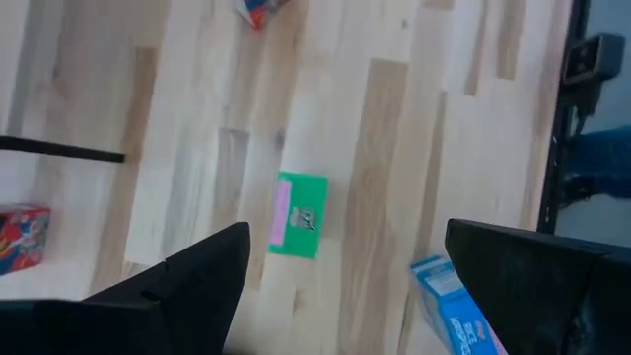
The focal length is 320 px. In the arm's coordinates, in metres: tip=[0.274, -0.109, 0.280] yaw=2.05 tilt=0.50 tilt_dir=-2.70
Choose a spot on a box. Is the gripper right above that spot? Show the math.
Box: at (25, 218)
Spot straight below the gripper: (323, 231)
Gap right in the picture: about -0.344 m
Gap up in the picture: about 0.017 m
Picture right, in the arm's axes = (cos(yaw), sin(yaw)) = (cos(2.05), sin(2.05)) = (-0.461, 0.887)
Picture up, in the arm's axes = (-sin(yaw), cos(yaw)) = (-0.887, -0.461)
Move = gap right * picture right + gap up * picture up = -0.344 * (-0.461, 0.887) + 0.017 * (-0.887, -0.461) = (0.144, -0.313) m
New position = tip + move = (0.274, -0.109) + (0.144, -0.313) = (0.418, -0.422) m
Length of the move = sqrt(0.144^2 + (-0.313)^2) = 0.345 m
Lined up (within 0.02 m)? 0.345 >= 0.02, so no
